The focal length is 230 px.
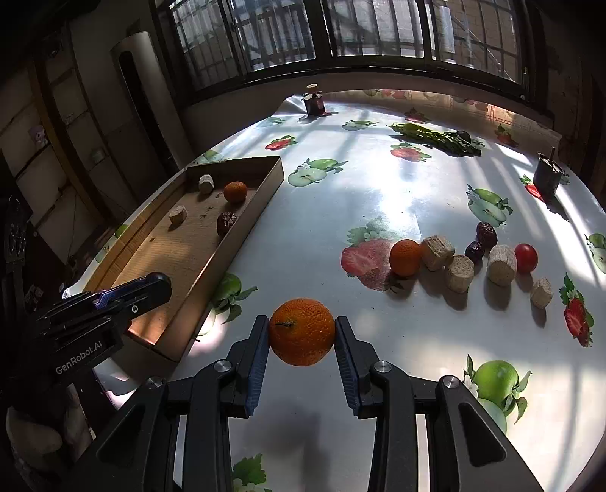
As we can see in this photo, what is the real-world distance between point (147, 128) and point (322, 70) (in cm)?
139.4

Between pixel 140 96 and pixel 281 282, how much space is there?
1.988 metres

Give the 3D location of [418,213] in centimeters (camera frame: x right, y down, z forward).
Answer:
(13.9, -5.6, 24.1)

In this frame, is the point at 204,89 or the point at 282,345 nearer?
the point at 282,345

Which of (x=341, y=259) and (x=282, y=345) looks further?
(x=341, y=259)

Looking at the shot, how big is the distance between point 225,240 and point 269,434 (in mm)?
174

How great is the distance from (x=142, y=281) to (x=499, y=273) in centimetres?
31.3

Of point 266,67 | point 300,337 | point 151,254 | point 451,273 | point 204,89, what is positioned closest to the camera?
point 300,337

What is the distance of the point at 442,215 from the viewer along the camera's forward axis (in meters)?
0.232

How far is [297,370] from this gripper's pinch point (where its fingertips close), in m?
0.053

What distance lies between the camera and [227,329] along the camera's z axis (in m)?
0.192

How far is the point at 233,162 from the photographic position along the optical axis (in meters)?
0.349

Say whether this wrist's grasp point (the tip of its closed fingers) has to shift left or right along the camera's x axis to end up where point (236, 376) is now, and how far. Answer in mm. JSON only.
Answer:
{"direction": "left", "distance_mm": 25}

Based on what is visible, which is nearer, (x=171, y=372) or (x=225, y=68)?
(x=171, y=372)

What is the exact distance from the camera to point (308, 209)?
28.1 cm

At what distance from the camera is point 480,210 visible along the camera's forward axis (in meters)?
0.226

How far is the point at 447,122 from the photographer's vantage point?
0.444 m

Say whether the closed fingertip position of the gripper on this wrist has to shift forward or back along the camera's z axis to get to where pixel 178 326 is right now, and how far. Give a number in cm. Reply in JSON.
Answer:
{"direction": "forward", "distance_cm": 3.9}

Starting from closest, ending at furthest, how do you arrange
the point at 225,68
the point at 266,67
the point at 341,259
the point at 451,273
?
1. the point at 451,273
2. the point at 341,259
3. the point at 266,67
4. the point at 225,68

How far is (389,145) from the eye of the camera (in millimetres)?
374

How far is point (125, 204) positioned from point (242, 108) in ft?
4.250

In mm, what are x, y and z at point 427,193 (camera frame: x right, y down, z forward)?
(167, -88, 262)

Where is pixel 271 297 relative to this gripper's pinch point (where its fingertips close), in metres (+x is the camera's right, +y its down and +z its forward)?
(-0.026, -0.004, 0.077)

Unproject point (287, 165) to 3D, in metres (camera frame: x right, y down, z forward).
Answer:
(-0.020, -0.163, 0.375)

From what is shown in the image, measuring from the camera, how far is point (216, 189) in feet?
1.190

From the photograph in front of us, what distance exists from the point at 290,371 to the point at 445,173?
1.122 ft

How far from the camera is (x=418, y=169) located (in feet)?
0.996
